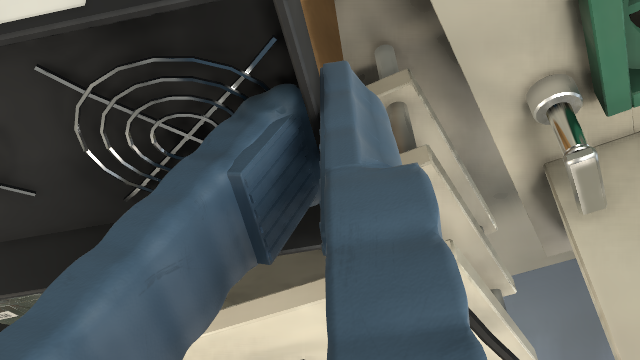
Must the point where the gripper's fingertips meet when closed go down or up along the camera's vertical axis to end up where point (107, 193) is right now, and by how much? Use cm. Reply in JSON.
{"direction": "down", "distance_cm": 2.8}

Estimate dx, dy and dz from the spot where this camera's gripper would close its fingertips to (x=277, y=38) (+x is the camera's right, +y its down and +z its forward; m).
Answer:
(-0.015, -0.019, -0.028)

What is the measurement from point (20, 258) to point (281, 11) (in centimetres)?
17.8

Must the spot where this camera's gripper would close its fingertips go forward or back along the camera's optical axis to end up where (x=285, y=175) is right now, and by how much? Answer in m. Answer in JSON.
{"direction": "back", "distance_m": 0.036}

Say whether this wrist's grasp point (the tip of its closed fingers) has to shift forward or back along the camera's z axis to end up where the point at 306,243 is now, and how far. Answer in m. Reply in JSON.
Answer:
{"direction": "forward", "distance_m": 0.024}

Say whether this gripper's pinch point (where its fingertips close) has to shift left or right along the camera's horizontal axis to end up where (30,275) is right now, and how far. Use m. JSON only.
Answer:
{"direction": "left", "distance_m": 0.123}

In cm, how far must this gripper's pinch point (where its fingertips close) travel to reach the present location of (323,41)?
15.1

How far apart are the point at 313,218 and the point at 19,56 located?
116 mm

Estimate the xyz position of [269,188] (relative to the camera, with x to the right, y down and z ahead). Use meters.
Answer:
(-0.014, 0.002, 0.151)

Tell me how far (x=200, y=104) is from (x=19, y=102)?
57 millimetres

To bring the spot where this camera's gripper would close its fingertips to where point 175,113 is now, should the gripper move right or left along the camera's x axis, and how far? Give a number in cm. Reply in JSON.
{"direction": "left", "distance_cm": 5.0}

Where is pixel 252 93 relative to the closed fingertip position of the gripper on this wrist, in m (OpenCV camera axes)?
(-0.025, -0.005, -0.009)

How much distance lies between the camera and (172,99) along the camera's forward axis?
0.18m

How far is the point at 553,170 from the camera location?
332 mm

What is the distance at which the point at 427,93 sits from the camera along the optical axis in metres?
0.49

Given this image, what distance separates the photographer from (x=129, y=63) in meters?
0.16

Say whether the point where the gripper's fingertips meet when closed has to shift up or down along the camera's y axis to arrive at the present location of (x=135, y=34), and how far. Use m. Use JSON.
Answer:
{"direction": "up", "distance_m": 0.019}

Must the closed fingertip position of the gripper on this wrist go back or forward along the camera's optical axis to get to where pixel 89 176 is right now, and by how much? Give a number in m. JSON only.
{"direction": "forward", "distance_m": 0.020}

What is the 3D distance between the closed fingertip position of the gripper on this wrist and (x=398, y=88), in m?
0.21

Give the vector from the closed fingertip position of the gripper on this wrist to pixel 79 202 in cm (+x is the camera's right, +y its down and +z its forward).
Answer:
(-10.0, 3.2, 3.3)
